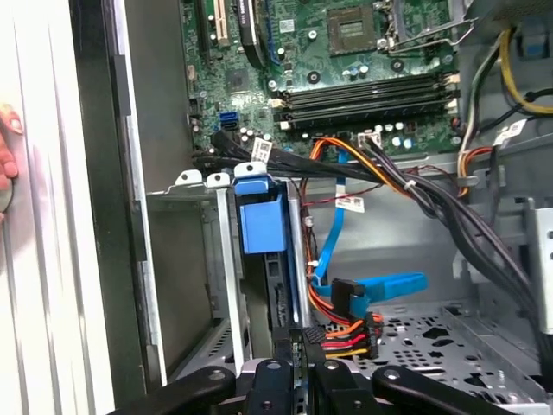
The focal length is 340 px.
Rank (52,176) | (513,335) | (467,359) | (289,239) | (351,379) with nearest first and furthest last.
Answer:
(351,379) → (289,239) → (467,359) → (513,335) → (52,176)

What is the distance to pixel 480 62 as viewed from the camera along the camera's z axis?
0.308 metres

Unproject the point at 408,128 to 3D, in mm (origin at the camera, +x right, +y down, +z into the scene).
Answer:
(118, -73, 301)

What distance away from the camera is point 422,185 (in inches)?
10.13

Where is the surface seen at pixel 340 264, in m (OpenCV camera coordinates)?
(0.065, 0.053, 0.337)

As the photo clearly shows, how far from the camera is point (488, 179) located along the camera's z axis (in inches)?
9.86

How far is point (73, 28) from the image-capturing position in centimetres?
17.5

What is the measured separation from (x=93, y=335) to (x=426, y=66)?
43.5 centimetres

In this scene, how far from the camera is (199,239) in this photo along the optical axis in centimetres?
33.3

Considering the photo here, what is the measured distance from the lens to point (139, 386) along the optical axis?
6.93 inches

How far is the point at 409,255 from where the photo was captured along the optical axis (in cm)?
32.9

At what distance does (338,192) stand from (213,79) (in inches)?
6.53

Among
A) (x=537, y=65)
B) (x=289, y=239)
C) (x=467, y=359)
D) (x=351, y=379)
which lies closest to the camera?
(x=351, y=379)

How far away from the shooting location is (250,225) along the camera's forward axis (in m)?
0.184

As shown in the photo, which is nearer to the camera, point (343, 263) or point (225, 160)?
point (225, 160)

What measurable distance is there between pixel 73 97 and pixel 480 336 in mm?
443

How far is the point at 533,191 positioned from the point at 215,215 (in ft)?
0.860

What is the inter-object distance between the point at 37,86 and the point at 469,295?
501mm

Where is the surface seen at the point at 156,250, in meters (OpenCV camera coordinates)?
(-0.079, 0.026, 0.232)

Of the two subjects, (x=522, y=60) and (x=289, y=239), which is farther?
(x=522, y=60)

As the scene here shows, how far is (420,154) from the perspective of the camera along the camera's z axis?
1.022 ft

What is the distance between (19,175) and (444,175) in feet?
1.465
